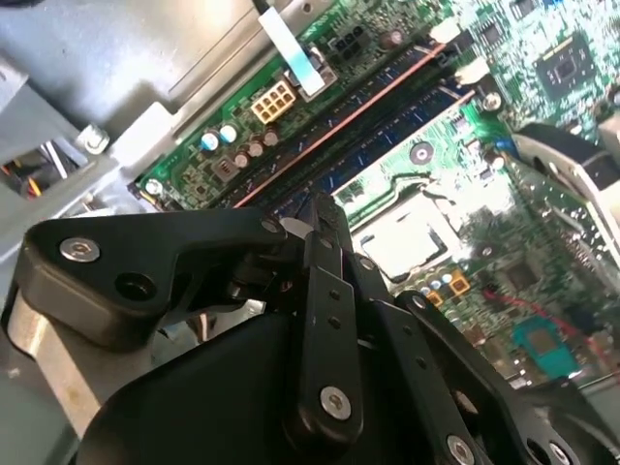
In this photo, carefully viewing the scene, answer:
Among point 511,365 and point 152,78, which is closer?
point 152,78

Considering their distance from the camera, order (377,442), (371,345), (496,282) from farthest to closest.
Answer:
(496,282)
(371,345)
(377,442)

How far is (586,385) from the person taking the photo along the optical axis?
0.216 metres

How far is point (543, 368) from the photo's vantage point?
230mm

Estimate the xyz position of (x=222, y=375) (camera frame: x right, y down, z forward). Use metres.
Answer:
(-0.015, 0.024, 0.065)

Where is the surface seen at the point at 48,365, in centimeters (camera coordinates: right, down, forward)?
(-4.5, 2.3, 6.5)

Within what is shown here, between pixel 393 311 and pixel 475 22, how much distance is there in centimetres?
13.9

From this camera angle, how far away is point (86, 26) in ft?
0.586

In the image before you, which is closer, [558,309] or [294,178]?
[294,178]

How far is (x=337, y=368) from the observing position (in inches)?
2.72

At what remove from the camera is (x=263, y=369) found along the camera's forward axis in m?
0.070

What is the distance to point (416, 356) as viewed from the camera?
3.25 inches

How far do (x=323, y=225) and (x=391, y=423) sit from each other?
72 mm

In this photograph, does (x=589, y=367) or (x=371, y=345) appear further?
(x=589, y=367)

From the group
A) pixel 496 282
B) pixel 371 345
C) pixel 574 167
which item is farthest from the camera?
pixel 496 282

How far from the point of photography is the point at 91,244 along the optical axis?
71 millimetres

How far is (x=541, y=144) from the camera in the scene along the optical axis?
0.478 feet

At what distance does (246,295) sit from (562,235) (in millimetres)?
160

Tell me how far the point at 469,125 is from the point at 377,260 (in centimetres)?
8.6

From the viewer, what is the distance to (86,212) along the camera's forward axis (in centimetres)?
19.1

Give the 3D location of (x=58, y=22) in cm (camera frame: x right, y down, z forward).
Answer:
(-11.7, -9.8, 17.8)

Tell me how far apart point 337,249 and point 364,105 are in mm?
65

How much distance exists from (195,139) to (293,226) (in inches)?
3.61
